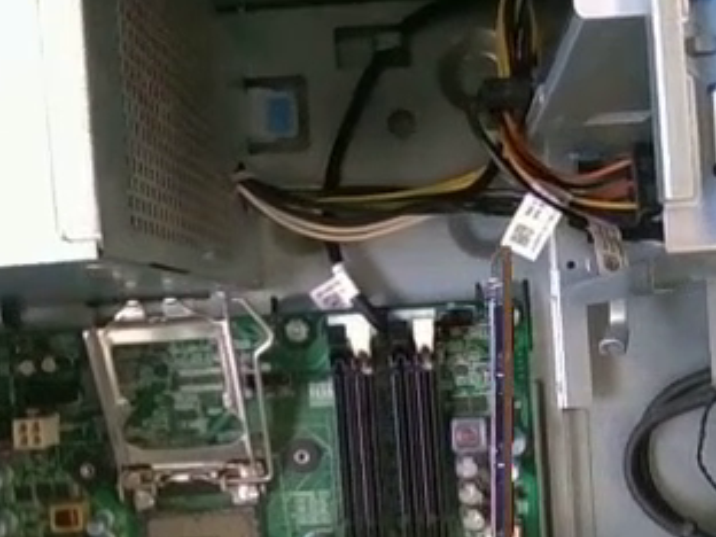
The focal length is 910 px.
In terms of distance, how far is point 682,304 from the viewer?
12.52 inches

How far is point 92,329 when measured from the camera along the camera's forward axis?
298mm

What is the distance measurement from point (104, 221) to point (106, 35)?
0.128ft

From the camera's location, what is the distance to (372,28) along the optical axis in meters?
0.330

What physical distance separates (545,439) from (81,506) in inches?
6.43

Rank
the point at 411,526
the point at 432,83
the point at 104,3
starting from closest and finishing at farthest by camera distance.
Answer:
the point at 104,3, the point at 411,526, the point at 432,83

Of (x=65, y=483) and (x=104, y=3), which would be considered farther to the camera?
(x=65, y=483)

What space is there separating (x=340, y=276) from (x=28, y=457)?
12.6 cm

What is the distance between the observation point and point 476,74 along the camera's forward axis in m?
0.327

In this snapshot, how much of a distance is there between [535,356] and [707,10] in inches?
6.69

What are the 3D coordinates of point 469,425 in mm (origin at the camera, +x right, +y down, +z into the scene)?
(38, 53, 302)

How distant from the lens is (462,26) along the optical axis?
327 mm

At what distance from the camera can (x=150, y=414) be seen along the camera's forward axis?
1.046 feet

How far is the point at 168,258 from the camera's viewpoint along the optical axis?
22.1 centimetres

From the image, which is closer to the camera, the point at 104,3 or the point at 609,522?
the point at 104,3

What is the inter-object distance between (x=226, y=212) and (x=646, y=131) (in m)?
0.131

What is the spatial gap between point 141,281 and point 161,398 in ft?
0.300

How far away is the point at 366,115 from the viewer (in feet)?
1.079

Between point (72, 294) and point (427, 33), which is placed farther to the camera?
point (427, 33)

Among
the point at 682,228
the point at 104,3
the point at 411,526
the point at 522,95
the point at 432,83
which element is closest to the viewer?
the point at 682,228

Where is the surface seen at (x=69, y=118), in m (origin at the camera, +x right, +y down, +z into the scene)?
(-0.053, -0.028, 0.179)

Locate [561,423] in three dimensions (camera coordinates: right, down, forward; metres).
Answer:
(0.073, 0.055, 0.316)

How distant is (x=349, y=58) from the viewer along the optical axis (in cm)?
33.1
